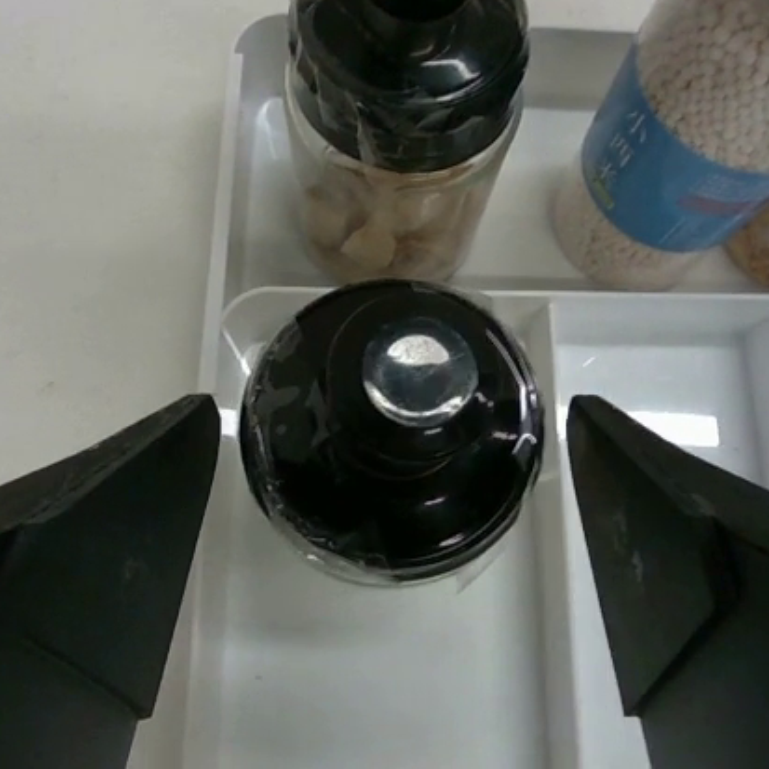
How wide do my fingers need to spread to hold the black-capped condiment bottle located at [391, 410]?
=> 2.0 inches.
How far does the tall black-topped bottle located at [408, 15] sit from the black-capped condiment bottle located at [391, 410]?
=> 3.7 inches.
Is the tall black-topped bottle located at [408, 15] or the black-capped condiment bottle located at [391, 410] the nearer one?
=> The black-capped condiment bottle.
